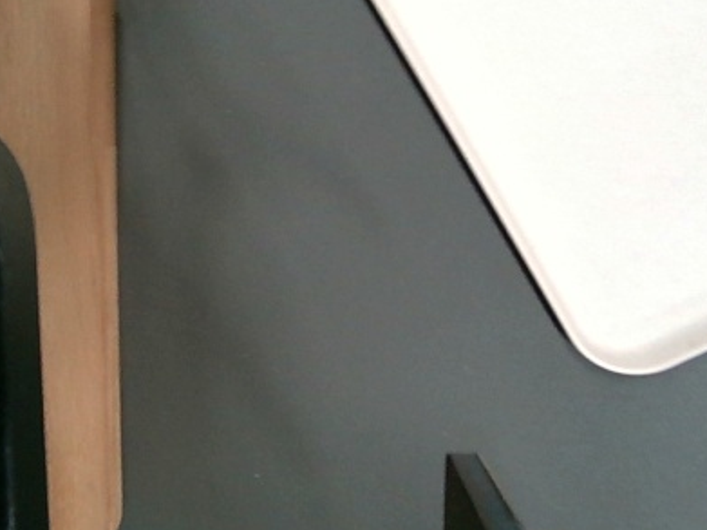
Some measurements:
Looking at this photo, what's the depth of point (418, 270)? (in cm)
Approx. 38.7 centimeters
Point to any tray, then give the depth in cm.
(595, 31), 35.1 centimeters
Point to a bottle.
No bottle in view
